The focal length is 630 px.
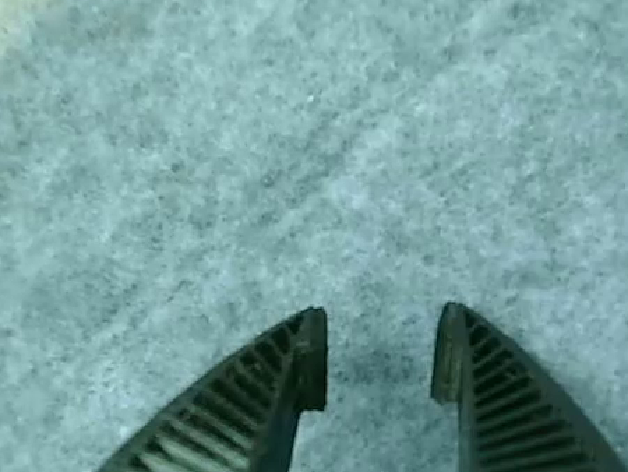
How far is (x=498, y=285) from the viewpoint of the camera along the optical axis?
125 mm

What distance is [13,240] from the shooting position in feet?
0.53

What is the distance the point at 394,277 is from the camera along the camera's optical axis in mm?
132

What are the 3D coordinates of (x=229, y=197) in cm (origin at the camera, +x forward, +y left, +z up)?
(14.4, 1.9, 0.9)

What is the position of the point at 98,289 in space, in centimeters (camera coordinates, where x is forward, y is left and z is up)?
(15.5, 5.0, -1.3)

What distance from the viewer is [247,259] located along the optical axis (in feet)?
0.47

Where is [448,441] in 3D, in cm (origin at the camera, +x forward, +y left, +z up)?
(12.8, -2.7, -4.2)

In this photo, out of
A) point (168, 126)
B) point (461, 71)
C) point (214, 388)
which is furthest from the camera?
point (168, 126)

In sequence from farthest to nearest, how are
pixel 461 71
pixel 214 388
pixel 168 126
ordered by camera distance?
pixel 168 126, pixel 461 71, pixel 214 388

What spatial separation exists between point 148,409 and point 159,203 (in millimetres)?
47

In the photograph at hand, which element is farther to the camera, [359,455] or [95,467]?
[95,467]

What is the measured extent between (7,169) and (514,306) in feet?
0.41

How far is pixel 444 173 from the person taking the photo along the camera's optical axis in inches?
5.05

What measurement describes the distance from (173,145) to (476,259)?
7.4 cm

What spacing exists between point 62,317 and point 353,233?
75 millimetres

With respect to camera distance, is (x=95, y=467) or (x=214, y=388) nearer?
(x=214, y=388)

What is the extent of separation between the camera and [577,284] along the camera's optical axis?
0.12m

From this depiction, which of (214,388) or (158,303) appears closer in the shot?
(214,388)

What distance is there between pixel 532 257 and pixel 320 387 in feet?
0.16

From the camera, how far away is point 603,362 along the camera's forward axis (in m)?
0.12

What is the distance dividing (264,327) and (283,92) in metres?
0.05

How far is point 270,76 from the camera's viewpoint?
5.54 inches

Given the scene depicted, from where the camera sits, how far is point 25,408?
0.529 feet
